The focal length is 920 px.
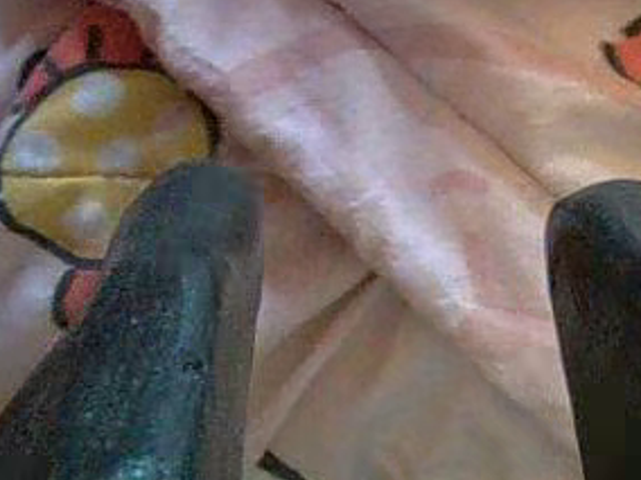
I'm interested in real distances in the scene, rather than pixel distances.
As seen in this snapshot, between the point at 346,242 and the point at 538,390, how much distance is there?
6.6 cm

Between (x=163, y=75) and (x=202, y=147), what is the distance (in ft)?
0.081

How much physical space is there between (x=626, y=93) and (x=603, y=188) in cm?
15.7

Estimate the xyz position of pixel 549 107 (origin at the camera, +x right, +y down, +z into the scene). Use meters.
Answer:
(0.061, -0.036, 0.241)

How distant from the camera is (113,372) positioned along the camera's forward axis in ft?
0.214

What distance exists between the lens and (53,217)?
0.274 metres

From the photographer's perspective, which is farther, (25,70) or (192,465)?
(25,70)

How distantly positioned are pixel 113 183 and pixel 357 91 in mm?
79

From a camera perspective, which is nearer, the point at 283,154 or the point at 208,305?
the point at 208,305

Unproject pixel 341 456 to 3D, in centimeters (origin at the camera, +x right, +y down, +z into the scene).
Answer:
(0.6, 6.6, 28.6)

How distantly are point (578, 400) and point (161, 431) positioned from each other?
52 millimetres

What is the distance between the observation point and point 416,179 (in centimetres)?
24.6

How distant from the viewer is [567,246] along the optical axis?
0.319 ft

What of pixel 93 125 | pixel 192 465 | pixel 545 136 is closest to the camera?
pixel 192 465

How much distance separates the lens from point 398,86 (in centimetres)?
24.9

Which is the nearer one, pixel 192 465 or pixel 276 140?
pixel 192 465

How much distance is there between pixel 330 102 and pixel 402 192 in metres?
0.032

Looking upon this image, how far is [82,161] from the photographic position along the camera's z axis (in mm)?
271

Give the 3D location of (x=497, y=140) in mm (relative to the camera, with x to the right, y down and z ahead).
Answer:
(48, -27, 245)

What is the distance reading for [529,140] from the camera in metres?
0.242

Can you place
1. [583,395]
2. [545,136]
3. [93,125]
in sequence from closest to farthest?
[583,395], [545,136], [93,125]

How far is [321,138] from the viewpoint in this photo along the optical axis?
0.247 m

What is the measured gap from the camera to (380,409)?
27.0 cm
